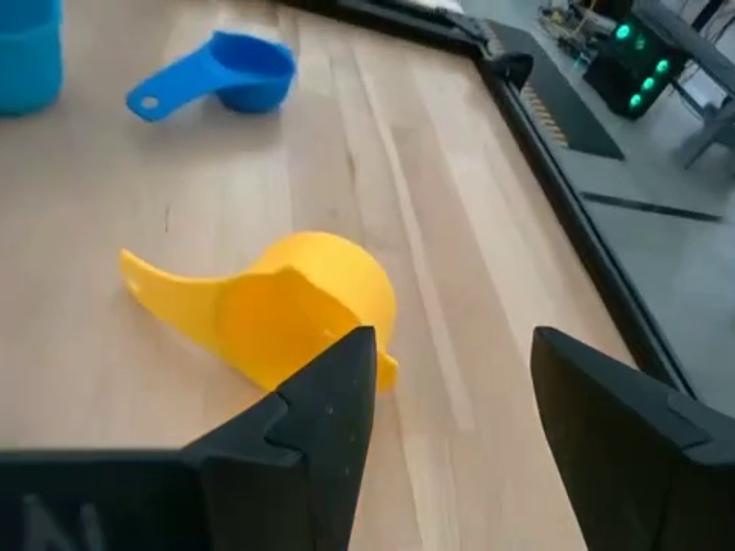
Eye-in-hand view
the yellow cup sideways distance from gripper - 7.3 cm left.
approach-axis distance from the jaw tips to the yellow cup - 10.4 cm.
